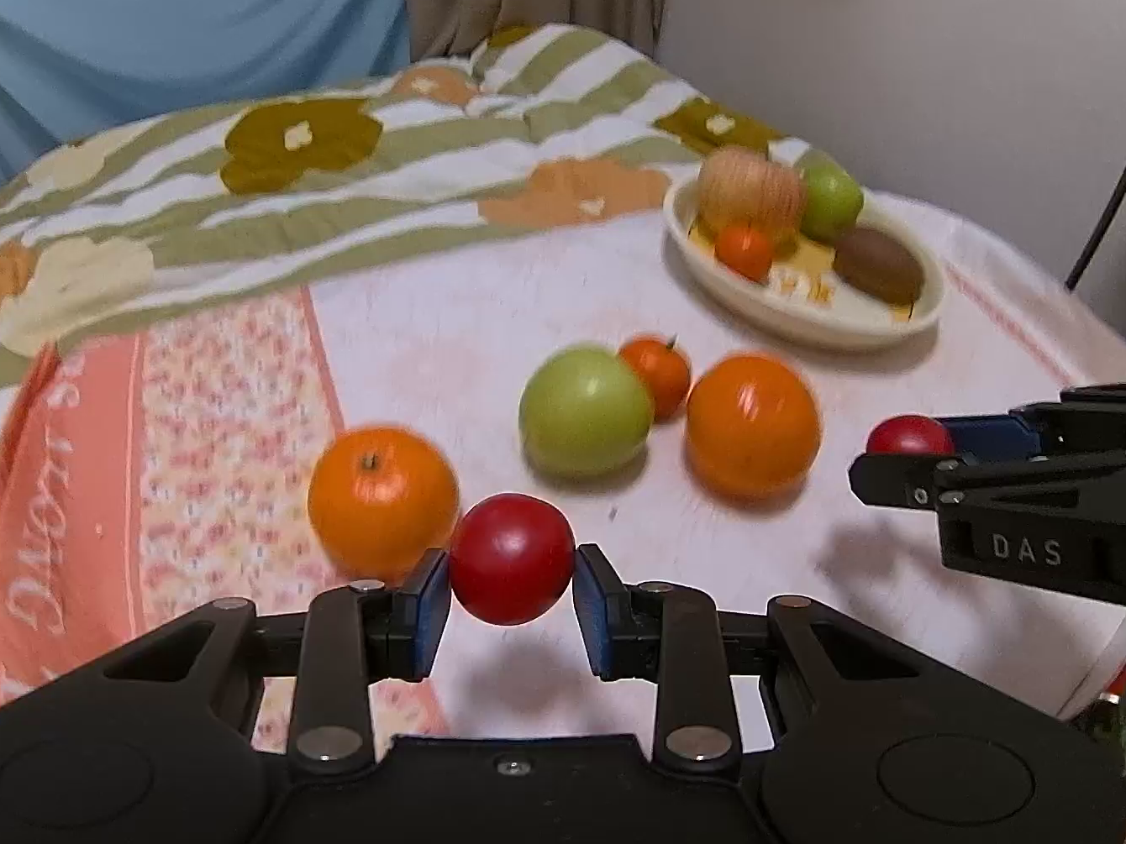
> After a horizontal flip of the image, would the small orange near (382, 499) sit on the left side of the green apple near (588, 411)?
no
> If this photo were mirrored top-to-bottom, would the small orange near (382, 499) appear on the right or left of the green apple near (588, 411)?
left
